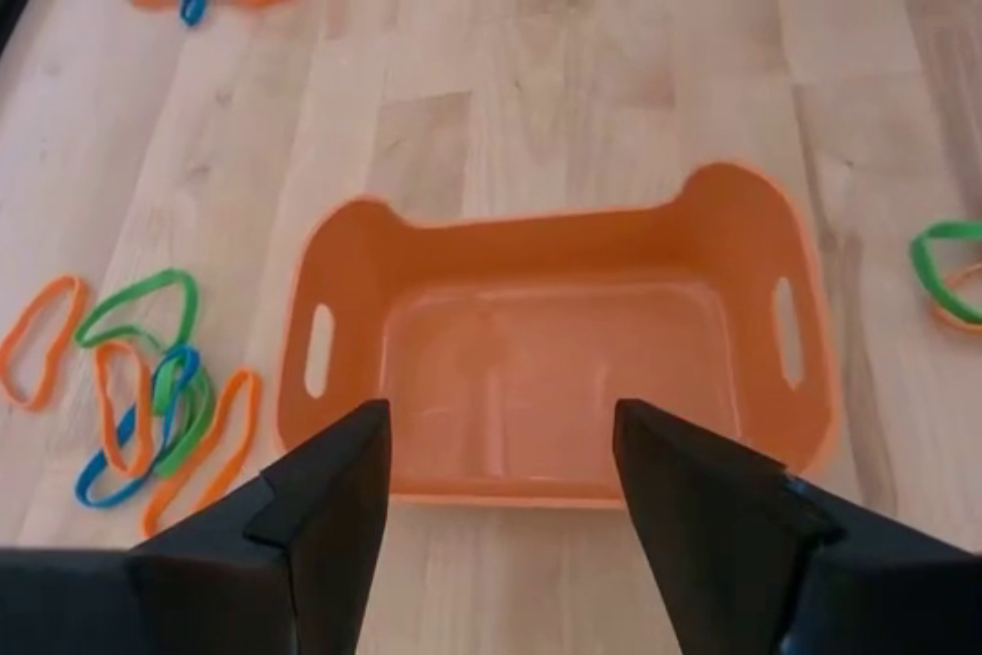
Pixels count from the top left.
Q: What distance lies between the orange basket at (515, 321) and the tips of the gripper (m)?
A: about 0.126 meters
